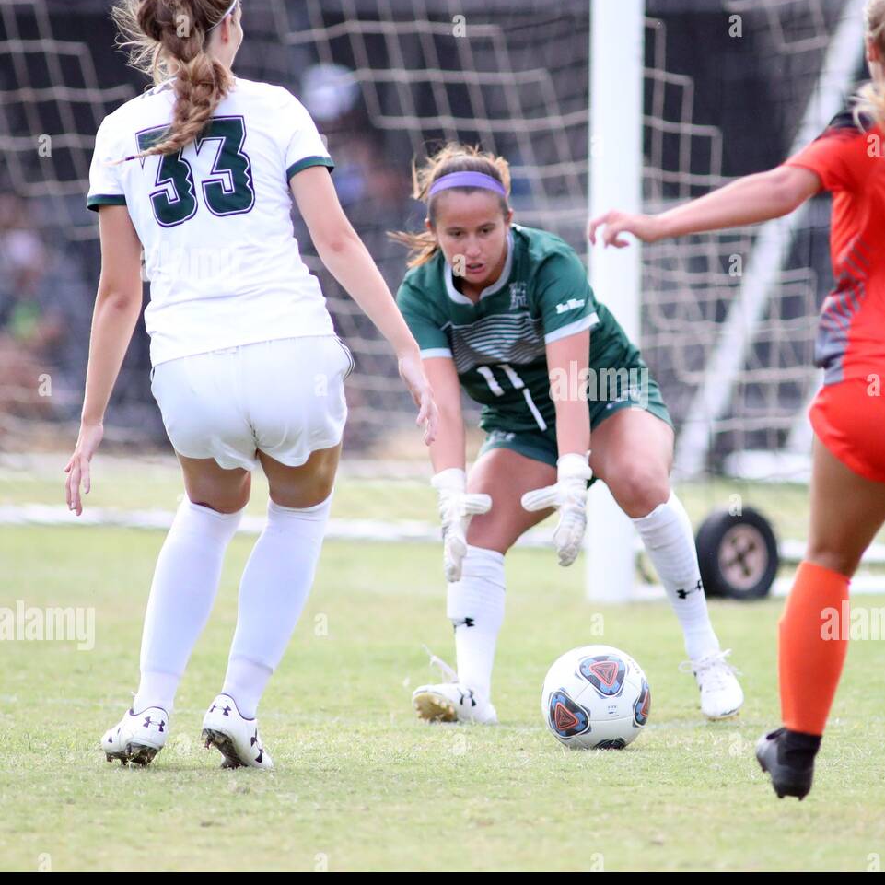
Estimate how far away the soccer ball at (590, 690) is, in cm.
854.7
